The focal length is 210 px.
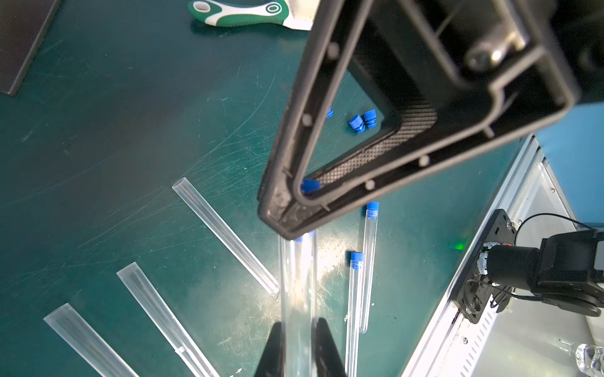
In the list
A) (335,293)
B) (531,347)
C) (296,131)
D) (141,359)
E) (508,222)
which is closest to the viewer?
(296,131)

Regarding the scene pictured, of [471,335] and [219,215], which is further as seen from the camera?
[471,335]

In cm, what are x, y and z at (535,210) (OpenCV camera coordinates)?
(50.1, 2.8, 44.6)

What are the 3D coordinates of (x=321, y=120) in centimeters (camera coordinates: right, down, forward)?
(0.7, -2.1, 6.4)

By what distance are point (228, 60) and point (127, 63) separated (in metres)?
0.091

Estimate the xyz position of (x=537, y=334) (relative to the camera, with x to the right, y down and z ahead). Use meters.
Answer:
(0.484, 0.263, 0.427)

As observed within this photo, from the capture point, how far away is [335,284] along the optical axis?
0.265 meters

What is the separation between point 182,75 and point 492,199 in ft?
1.730

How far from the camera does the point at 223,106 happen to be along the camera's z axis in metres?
0.224

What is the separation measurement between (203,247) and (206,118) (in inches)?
4.85

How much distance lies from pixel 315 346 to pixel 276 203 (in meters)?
0.050

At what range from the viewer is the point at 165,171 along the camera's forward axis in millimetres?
202

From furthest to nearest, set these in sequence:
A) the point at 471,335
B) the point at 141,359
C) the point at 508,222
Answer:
the point at 508,222, the point at 471,335, the point at 141,359

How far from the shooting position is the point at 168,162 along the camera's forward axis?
0.667 ft

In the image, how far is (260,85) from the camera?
240 mm

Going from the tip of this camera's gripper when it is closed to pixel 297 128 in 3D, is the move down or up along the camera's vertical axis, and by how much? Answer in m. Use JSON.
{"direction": "up", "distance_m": 0.070}

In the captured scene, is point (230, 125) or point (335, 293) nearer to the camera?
point (230, 125)

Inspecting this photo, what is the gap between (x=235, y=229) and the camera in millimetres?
223

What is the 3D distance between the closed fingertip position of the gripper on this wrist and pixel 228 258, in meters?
0.145

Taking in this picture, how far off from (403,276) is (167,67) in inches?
14.75

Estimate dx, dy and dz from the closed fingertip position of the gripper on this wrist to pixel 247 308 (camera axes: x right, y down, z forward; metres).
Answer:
(-0.055, 0.062, 0.129)

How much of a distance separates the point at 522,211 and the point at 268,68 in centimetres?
54.6

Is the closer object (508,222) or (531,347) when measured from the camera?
(508,222)

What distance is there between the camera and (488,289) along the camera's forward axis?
35.4 centimetres

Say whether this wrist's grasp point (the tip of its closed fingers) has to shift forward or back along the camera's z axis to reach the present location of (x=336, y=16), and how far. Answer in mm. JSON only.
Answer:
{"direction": "back", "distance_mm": 43}

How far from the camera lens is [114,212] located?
0.612ft

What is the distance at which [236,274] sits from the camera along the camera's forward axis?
0.728 ft
